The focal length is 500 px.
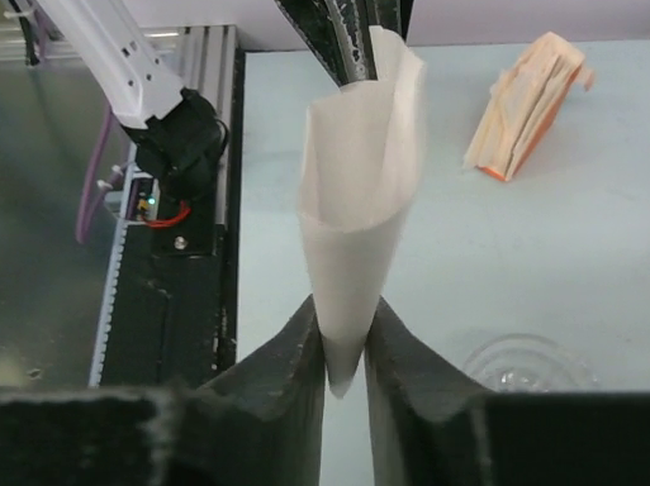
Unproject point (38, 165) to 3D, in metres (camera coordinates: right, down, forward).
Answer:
(-0.380, -0.104, 0.673)

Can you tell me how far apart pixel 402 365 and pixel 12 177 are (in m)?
0.723

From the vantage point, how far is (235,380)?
0.084 metres

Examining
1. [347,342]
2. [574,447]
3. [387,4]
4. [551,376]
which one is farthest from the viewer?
[551,376]

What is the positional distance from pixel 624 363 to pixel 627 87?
43.7 centimetres

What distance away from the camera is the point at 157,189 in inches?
25.17

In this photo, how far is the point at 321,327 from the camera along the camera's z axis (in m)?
0.111

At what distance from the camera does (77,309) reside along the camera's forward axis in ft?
1.866

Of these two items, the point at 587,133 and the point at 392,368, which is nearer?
the point at 392,368

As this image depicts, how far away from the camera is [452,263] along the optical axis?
58.2cm

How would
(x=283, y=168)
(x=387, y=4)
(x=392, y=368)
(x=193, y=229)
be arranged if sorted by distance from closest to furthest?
(x=392, y=368), (x=387, y=4), (x=193, y=229), (x=283, y=168)

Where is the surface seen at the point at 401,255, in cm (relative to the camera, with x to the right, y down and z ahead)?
(9.1, 1.4, 59.1)

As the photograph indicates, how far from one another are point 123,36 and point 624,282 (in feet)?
1.946

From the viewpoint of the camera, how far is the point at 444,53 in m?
0.761

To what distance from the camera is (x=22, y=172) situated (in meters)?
0.668

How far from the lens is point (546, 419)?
0.032 m

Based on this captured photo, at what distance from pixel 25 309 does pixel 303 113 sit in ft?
1.396

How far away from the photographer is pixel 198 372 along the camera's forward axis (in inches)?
20.77

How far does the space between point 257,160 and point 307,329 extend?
581 millimetres

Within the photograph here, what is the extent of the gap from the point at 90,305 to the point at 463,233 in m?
0.444

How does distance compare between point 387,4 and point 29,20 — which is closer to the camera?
point 387,4

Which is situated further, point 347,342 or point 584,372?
point 584,372

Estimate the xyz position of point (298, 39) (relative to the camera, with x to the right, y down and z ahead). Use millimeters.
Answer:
(-43, -337, 825)
